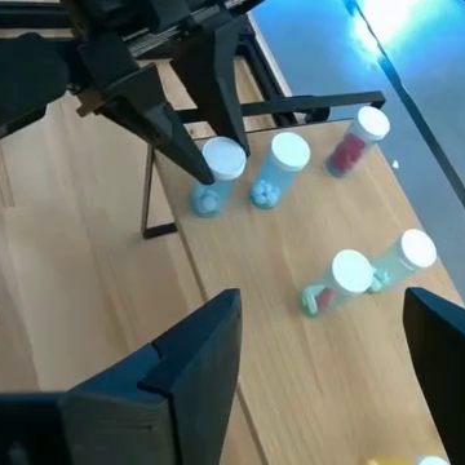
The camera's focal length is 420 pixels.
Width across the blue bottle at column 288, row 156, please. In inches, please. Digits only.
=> 0.9
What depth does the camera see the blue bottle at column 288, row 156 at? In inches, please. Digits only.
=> 10.5
